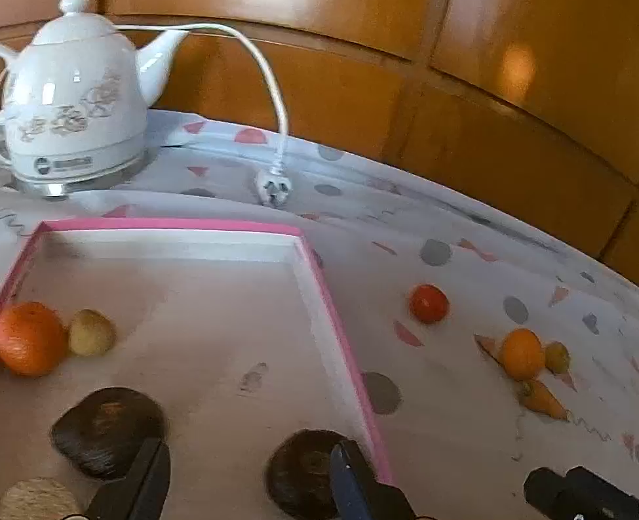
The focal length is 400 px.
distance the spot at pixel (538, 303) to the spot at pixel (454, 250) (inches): 4.6
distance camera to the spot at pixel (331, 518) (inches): 5.4
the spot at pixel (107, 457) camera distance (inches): 4.7
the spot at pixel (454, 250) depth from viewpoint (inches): 14.3
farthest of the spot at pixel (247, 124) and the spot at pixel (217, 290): spot at pixel (247, 124)
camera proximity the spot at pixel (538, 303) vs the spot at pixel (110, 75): spot at pixel (110, 75)
